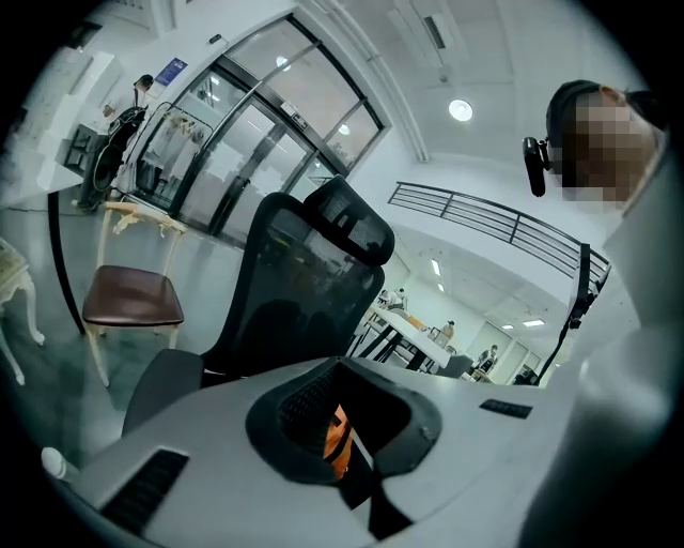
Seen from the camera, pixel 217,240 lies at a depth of 2.450 m.
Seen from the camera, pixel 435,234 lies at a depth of 2.921 m.
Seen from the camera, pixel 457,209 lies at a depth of 2.867 m.
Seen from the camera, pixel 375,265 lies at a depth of 0.597 m.
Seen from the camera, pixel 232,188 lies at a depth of 2.233 m.
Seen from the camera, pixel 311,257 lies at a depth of 0.463 m.
